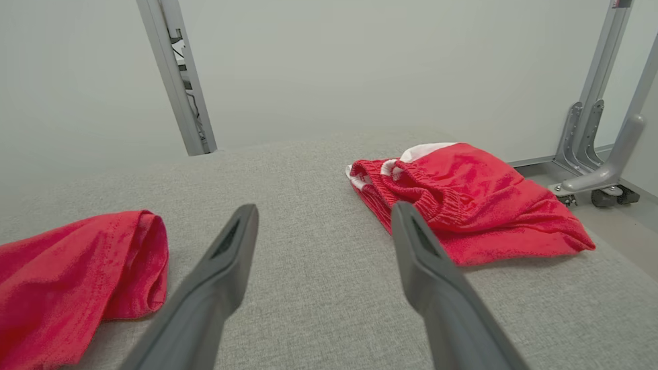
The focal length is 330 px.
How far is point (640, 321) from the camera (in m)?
0.201
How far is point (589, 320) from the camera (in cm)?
20.5
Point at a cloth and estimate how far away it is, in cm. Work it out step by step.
Position in the image: (495, 216)
Edges: (371, 160), (568, 254)
Apparent size = sqrt((568 - 371)^2 + (254 - 160)^2) = 218 px
Actual size ≈ 17.4 cm
Depth = focal length * actual size / apparent size = 330 * 17.4 / 218 = 26.3 cm
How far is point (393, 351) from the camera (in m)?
0.198
